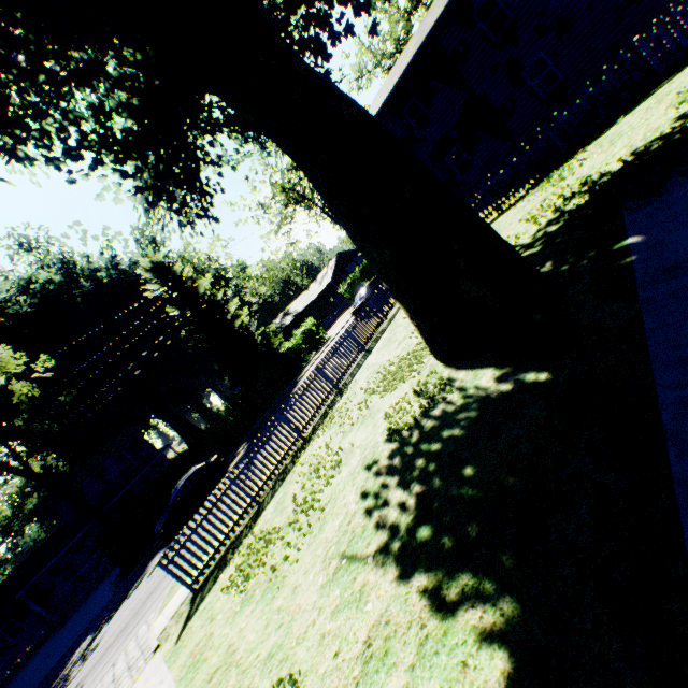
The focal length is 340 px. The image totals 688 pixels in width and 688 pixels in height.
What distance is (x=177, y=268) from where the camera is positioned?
110ft

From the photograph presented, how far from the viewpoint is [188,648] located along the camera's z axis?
6.69m

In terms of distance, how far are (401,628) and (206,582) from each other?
7512mm

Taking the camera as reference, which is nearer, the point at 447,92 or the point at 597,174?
the point at 597,174

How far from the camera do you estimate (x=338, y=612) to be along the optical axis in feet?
13.8

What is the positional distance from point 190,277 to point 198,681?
108 feet

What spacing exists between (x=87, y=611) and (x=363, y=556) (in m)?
29.4

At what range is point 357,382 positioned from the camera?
12117 mm

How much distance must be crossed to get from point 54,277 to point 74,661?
40745 mm

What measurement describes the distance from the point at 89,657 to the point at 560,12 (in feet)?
104

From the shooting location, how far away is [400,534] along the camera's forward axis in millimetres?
4367

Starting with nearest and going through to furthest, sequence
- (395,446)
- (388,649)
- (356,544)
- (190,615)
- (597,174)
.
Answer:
(388,649) < (356,544) < (395,446) < (190,615) < (597,174)

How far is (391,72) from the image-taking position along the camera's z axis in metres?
22.4

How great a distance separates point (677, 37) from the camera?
9.93 metres

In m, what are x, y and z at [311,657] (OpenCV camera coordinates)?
(-0.38, 3.63, 3.99)

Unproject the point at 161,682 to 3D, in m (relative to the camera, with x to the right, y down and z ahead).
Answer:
(-3.45, 6.40, 6.51)

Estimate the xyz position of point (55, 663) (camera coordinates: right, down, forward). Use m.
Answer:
(-14.55, 16.12, 17.34)

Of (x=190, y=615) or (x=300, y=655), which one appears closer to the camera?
(x=300, y=655)

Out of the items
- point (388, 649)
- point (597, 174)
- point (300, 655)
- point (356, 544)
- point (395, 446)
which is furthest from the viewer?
point (597, 174)

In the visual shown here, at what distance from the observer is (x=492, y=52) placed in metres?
16.5

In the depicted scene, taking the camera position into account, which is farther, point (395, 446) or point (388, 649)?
point (395, 446)

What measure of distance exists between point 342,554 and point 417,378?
4031mm

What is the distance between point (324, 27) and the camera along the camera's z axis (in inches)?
441
